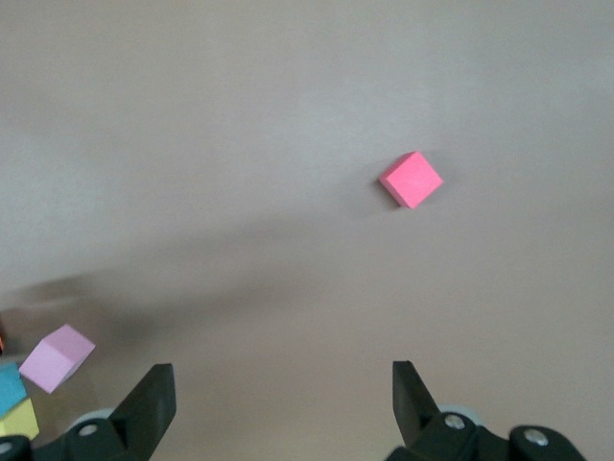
Is the pink block at 410,180 leftward or rightward of the gripper?
Measured against the claw, the pink block at 410,180 lies right.
In the wrist-mounted camera's picture, how far above or below the tool's aim does the pink block at 410,180 appear?
In the wrist camera image, the vertical offset of the pink block at 410,180 from the gripper's pointing line is 9.1 centimeters up.
Suppose you drive the end effector forward by 20 centimeters. Would you still come up short of the pink block at 410,180?
yes
